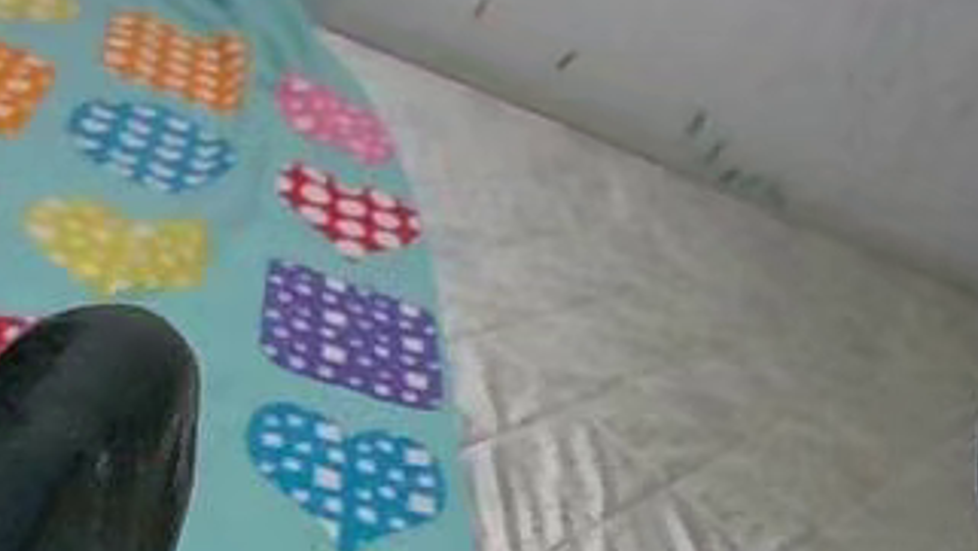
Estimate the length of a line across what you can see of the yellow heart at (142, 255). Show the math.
True size ≈ 11.0 cm
Edges: (30, 234), (204, 267)
Size in pixels = sqrt((204 - 30)^2 + (267 - 234)^2) = 177 px
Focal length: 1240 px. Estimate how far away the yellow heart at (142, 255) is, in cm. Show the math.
Depth = focal length * true size / size in pixels = 1240 * 11.0 / 177 = 77.1 cm
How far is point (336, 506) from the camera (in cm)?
69.5
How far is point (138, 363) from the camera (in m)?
0.088
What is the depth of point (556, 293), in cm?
105.3
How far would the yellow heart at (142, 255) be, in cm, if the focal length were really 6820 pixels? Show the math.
Depth = focal length * true size / size in pixels = 6820 * 11.0 / 177 = 423.8 cm
